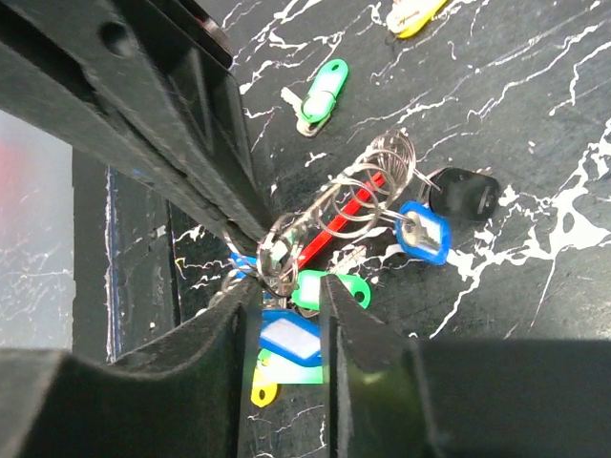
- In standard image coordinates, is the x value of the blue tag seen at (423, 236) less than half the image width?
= no
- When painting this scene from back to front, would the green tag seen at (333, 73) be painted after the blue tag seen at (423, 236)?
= no
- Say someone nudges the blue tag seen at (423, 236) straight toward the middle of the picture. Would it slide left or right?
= left
